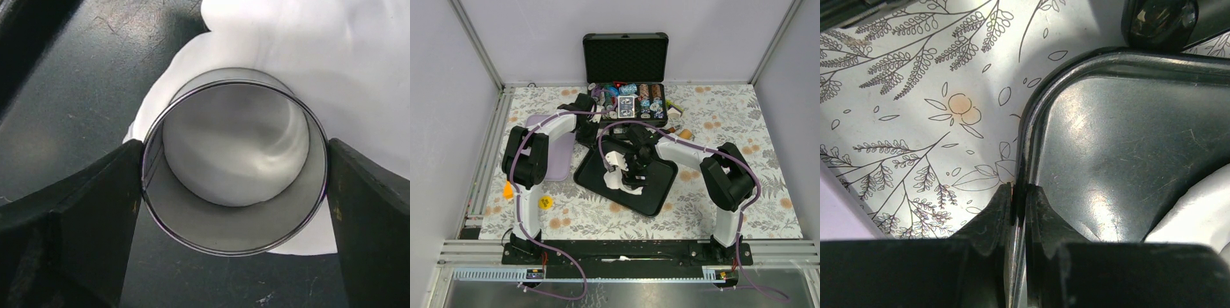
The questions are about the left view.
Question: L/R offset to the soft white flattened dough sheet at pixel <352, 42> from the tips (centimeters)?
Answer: Something like 5cm right.

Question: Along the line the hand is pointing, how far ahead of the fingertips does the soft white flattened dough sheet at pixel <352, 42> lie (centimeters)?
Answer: 3cm in the pointing direction.

